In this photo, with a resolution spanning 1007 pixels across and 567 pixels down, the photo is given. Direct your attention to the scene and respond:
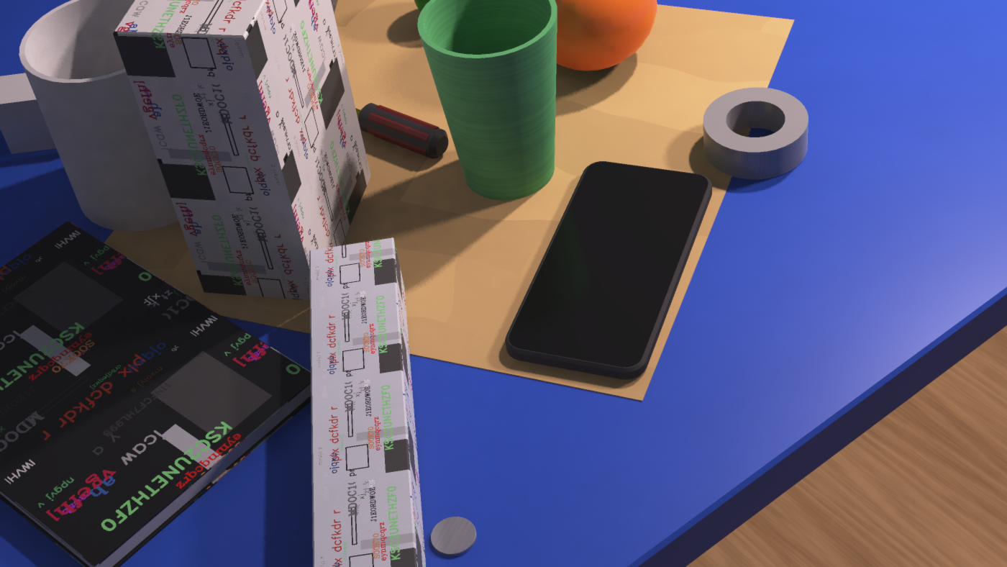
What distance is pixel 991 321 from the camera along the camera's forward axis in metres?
0.750

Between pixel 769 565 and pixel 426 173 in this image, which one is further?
pixel 769 565

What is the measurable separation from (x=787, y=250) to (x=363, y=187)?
23.7 centimetres

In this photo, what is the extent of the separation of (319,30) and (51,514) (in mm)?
269

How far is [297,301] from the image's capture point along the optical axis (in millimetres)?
794

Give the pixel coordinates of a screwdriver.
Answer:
(403, 130)

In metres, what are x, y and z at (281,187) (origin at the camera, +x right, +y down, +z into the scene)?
(-0.108, -0.047, 0.738)

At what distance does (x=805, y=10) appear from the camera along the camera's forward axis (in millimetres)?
929

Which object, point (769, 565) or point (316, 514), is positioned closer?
point (316, 514)

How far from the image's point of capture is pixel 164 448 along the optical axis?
0.716 metres

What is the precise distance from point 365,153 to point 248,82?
0.159 metres

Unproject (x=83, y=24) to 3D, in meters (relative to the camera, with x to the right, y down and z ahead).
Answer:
(-0.234, -0.144, 0.845)

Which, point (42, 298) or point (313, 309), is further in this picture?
point (42, 298)

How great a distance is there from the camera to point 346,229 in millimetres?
826

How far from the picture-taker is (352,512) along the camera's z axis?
2.113 ft

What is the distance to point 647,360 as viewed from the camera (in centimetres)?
73.0

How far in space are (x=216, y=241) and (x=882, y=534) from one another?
1.107 m

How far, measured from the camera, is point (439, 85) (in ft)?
2.583
